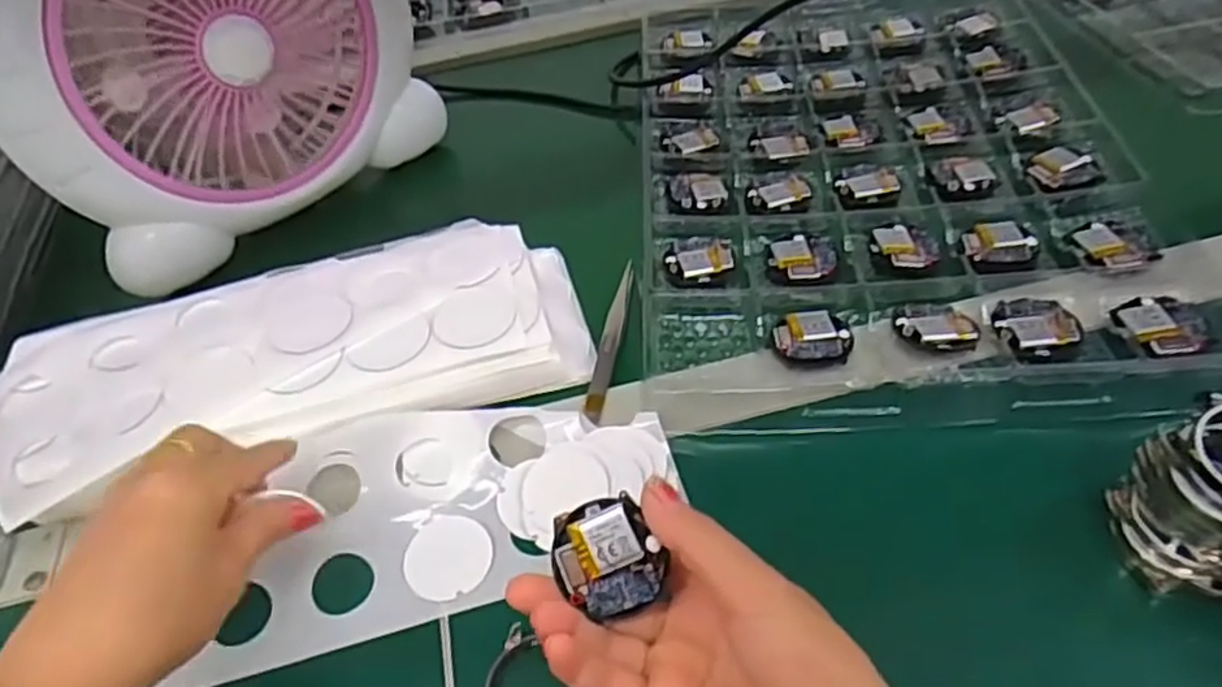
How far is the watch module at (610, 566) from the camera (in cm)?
29.8
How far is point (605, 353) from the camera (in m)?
0.457
